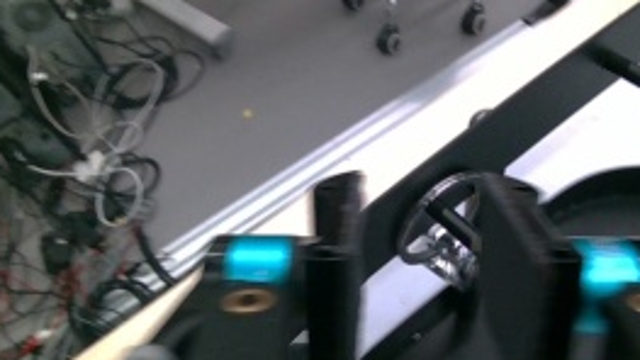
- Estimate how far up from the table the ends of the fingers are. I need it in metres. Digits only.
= 0.192
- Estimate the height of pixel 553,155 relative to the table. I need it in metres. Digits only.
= 0.000
